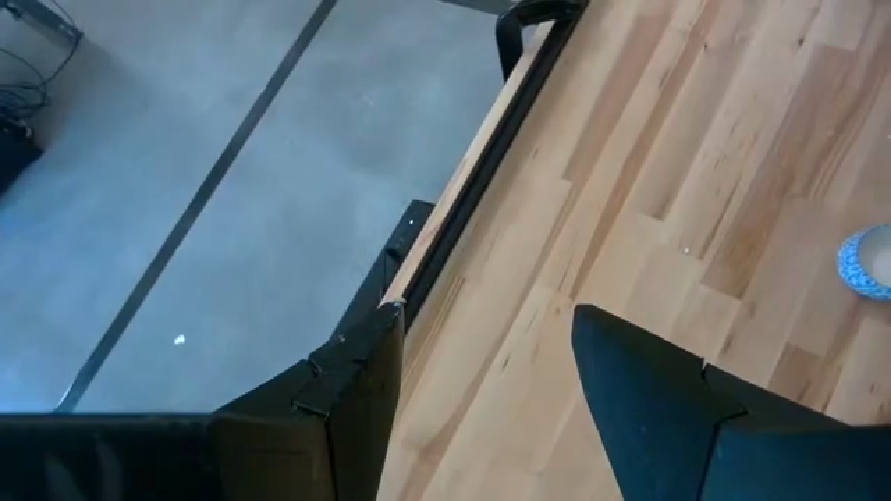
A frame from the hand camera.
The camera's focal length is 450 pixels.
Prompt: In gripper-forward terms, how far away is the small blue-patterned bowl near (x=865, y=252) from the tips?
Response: about 25.9 centimetres

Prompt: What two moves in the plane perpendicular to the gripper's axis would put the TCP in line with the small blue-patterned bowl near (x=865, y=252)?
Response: 34.1 centimetres to the right, 7.1 centimetres down

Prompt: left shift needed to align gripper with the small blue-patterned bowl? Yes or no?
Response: no

